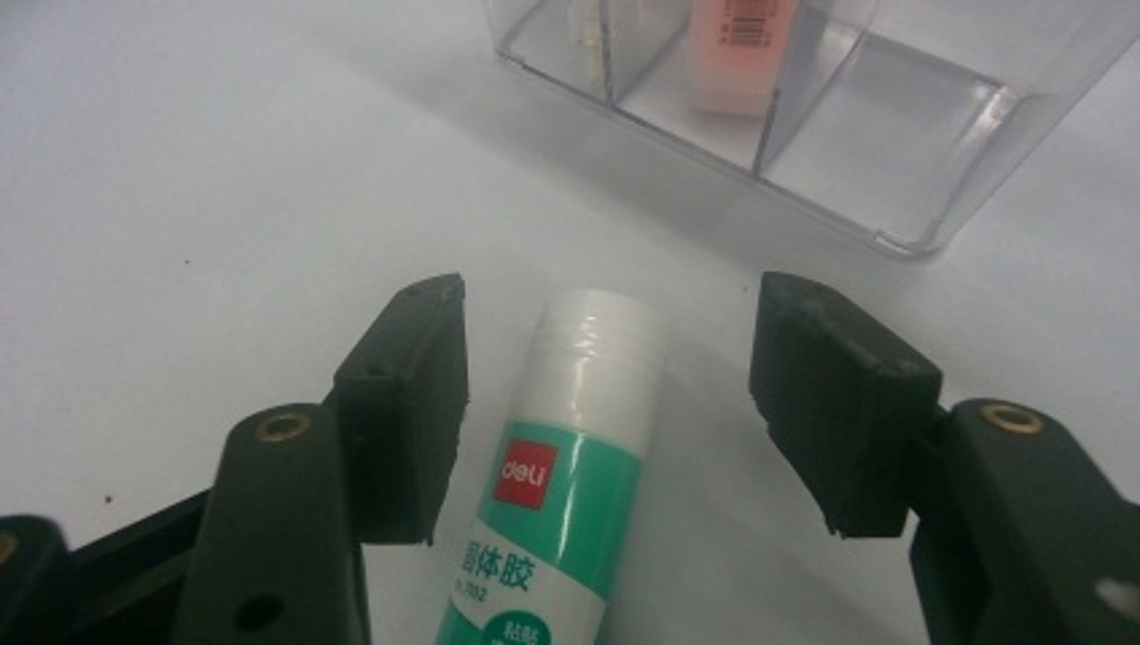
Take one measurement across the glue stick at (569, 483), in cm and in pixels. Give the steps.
Real size ≈ 2.3 cm
Endpoints: (498, 460), (633, 505)
Size in pixels = sqrt((633 - 498)^2 + (505 - 460)^2) = 142 px
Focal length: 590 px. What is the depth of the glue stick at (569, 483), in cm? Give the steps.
Distance = focal length * real size / size in pixels = 590 * 2.3 / 142 = 9.6 cm
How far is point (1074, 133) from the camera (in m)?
0.136
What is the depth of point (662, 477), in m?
0.114
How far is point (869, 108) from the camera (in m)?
0.144
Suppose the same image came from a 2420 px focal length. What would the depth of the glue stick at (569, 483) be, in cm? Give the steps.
Distance = focal length * real size / size in pixels = 2420 * 2.3 / 142 = 39.2 cm
